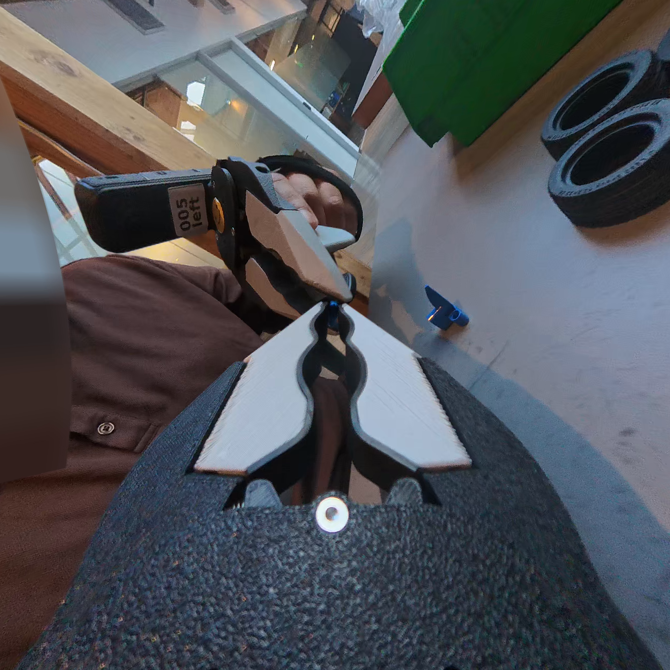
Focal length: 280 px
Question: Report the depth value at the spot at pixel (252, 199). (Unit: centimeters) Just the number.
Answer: 17.5

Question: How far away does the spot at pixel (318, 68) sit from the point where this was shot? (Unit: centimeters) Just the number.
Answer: 466.2

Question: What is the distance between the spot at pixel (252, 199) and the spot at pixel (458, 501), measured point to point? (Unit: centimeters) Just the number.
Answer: 18.4

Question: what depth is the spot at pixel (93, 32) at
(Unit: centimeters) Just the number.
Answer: 250.9

